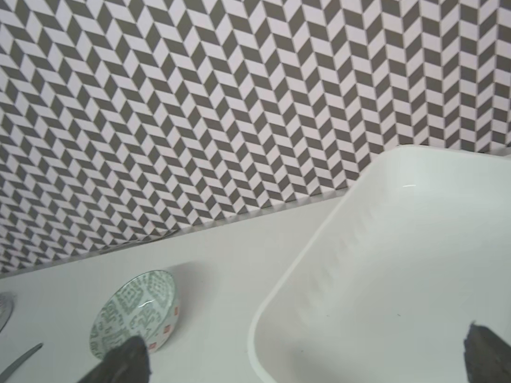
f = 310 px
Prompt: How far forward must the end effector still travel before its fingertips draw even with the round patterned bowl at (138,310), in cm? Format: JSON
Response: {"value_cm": 24.8}

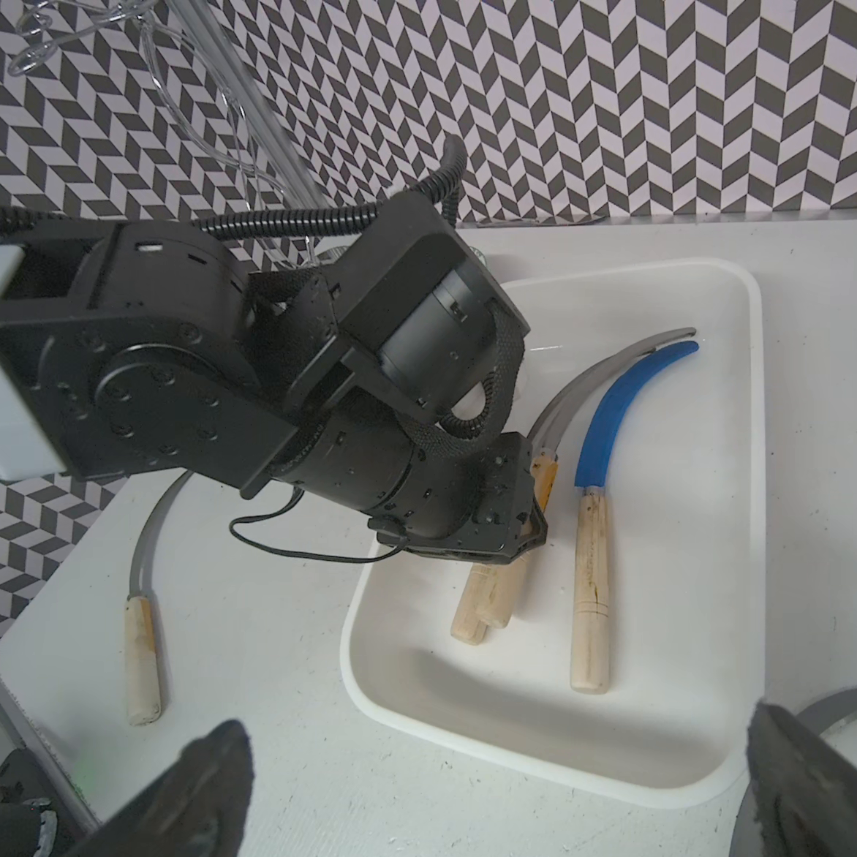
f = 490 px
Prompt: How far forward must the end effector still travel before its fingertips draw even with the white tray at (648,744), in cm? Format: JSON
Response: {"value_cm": 12.4}

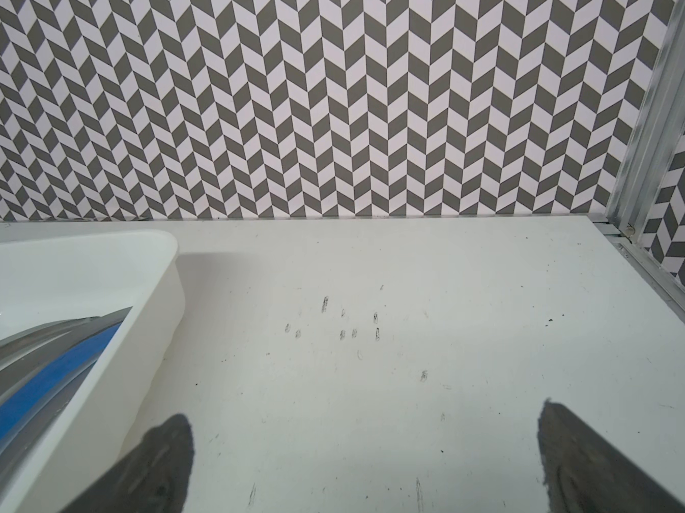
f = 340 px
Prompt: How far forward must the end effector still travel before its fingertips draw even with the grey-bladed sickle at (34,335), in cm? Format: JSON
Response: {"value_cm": 16.9}

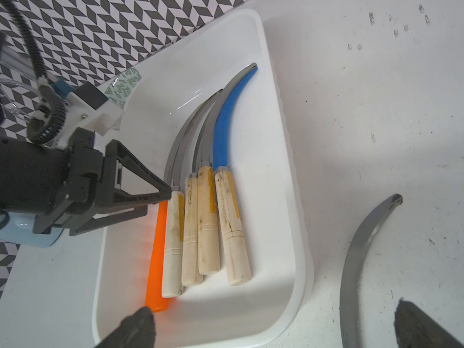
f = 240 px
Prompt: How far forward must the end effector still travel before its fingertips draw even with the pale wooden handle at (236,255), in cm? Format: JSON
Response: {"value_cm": 12.5}

